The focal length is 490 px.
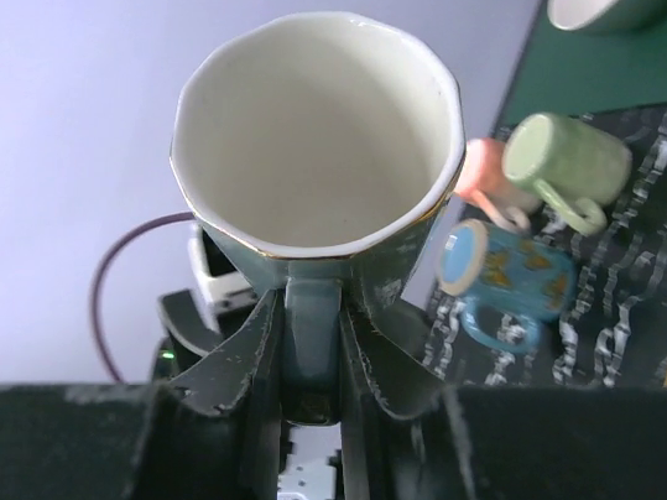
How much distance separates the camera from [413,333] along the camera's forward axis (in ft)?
0.84

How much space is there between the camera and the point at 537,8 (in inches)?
29.89

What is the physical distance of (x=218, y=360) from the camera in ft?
0.30

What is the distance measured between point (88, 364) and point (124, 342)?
67mm

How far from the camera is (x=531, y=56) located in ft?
2.38

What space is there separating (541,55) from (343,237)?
2.188 feet

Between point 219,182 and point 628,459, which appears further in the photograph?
point 219,182

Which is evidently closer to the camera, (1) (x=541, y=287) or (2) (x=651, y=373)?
(2) (x=651, y=373)

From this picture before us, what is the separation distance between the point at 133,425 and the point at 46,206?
0.79 m

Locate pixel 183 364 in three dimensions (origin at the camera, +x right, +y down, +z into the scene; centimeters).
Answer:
(-8.8, 6.7, 28.3)

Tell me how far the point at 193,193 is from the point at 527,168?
43.6 cm

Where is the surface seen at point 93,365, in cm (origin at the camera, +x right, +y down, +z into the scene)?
(-38.2, 18.4, 75.6)

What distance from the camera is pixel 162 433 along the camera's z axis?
3.3 centimetres

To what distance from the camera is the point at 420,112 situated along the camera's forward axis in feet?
0.46

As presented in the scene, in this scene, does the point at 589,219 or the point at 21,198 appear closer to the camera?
the point at 589,219

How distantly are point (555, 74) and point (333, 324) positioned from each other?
654 mm

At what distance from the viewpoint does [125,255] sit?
0.74 meters

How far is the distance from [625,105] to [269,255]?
1.749 ft

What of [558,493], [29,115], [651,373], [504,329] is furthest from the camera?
[29,115]

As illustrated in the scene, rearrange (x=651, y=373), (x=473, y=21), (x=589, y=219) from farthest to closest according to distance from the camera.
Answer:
(x=473, y=21) → (x=589, y=219) → (x=651, y=373)

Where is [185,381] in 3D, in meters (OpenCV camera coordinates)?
(-0.025, 0.022, 0.081)

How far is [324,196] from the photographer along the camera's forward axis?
0.17 metres

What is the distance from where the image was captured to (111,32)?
2.240 feet
